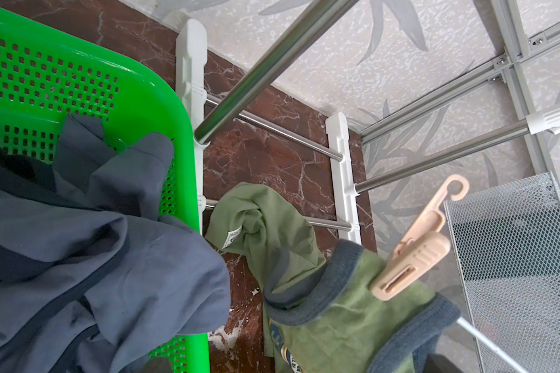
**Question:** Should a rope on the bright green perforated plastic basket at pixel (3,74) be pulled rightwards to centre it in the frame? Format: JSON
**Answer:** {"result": "yes"}

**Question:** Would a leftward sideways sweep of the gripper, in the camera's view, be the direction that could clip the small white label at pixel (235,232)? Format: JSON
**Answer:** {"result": "yes"}

